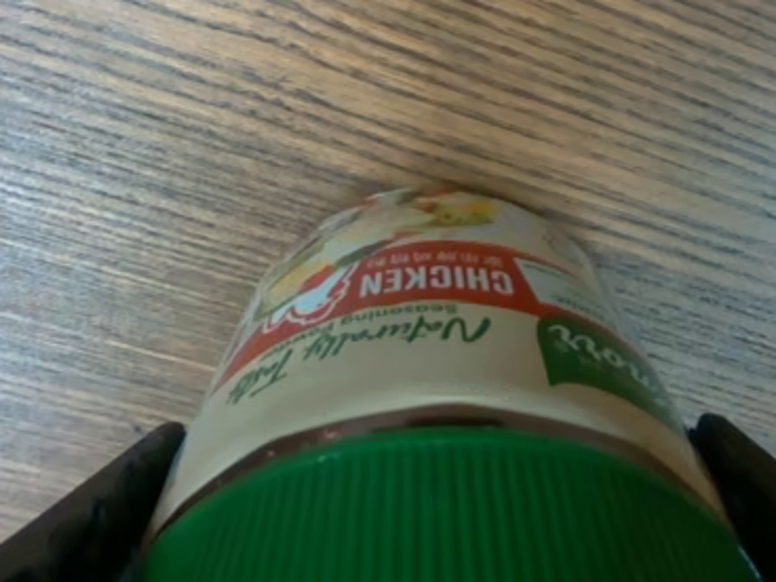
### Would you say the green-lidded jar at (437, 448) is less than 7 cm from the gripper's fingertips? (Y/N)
Y

